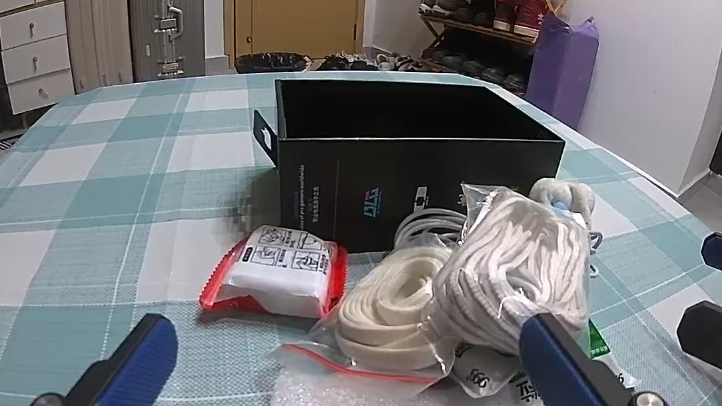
### Suppose you stand behind the camera facing the same way. Which shoulder, right or left, is the white plush toy closer to?
right

### Moving sideways at a steady speed, the teal-and-white checked cloth at column 86, row 221 would exit the picture quickest by heading which way, right or left?
left

### In the camera's view, which way would the white plush toy need to slide to line up with the red-edged white packet at column 280, row 271: left or right?
left

